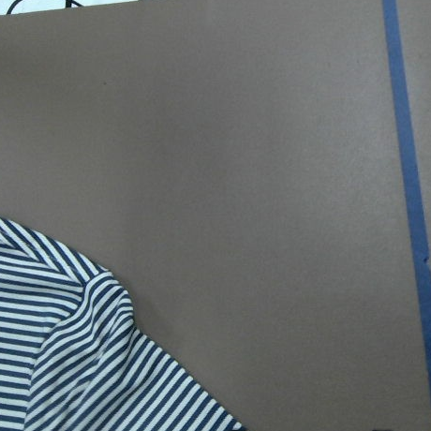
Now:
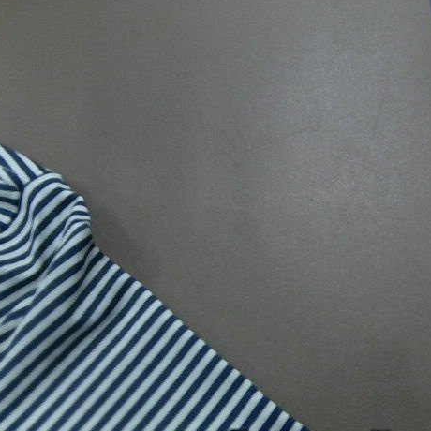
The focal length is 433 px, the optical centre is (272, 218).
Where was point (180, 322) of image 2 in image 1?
[198, 385]
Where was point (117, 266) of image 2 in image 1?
[153, 342]
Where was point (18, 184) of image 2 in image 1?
[81, 281]
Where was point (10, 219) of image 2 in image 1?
[77, 306]
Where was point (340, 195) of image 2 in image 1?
[318, 284]
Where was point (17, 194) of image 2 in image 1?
[81, 289]
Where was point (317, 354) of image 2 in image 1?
[297, 411]
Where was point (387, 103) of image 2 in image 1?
[357, 206]
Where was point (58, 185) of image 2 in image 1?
[110, 282]
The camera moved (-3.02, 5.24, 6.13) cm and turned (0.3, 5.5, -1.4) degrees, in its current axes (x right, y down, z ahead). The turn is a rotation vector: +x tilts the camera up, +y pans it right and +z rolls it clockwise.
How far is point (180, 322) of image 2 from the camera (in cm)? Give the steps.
In image 1: (198, 385)
Lens distortion: small
Without the rotation = (198, 385) rotated by (-0.3, -5.5, 1.4) degrees = (150, 389)
Parallax in y = 389 - 322 = 67 px
Pixels from centre = 389 - 218 = 171 px
Depth = (focal length * move down - pixels from centre * move ahead) / parallax = (433 * 5.24 - 171 * 6.13) / 67 = (2268.92 - 1048.23) / 67 = 1220.69 / 67 = 18.2 cm
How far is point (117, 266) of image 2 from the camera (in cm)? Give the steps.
In image 1: (153, 342)
Lens distortion: small
Without the rotation = (153, 342) rotated by (-0.3, -5.5, 1.4) degrees = (104, 345)
Parallax in y = 345 - 266 = 79 px
Pixels from centre = 345 - 218 = 127 px
Depth = (focal length * move down - pixels from centre * move ahead) / parallax = (433 * 5.24 - 127 * 6.13) / 79 = (2268.92 - 778.51) / 79 = 1490.41 / 79 = 18.9 cm
